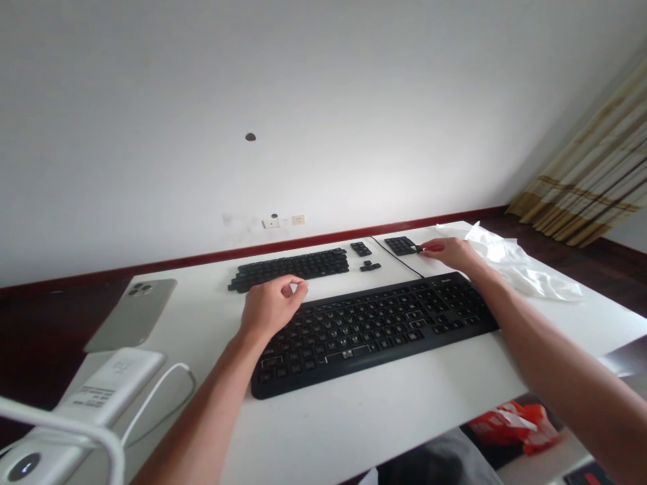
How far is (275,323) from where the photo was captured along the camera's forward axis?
30.5cm

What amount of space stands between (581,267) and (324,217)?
187.0 cm

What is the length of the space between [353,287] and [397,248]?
200mm

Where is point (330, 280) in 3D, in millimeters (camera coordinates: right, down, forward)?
(16, 105, 433)

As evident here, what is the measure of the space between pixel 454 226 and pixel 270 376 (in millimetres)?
624

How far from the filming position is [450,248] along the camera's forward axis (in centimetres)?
42.1

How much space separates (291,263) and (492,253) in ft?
1.62

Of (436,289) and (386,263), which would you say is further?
(386,263)

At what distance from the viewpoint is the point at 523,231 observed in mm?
1763

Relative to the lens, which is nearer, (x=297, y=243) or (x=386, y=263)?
(x=386, y=263)

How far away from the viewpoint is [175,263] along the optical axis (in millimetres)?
1520

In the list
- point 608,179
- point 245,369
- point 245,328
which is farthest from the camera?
point 608,179

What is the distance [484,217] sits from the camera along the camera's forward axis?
76.86 inches

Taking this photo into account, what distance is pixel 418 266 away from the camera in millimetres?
471

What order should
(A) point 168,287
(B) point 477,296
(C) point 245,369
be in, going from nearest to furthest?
(C) point 245,369
(B) point 477,296
(A) point 168,287

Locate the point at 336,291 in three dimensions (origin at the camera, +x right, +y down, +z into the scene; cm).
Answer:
(2.7, 12.3, 40.0)

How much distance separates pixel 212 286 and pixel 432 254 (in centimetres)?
48.1

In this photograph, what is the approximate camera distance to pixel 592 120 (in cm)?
122.3

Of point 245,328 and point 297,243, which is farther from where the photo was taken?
point 297,243

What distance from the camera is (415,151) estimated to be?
129.7 centimetres

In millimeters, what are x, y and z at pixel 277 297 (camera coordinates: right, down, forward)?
(-68, 110, 323)

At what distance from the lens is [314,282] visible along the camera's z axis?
432mm

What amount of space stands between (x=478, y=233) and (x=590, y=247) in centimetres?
199.9
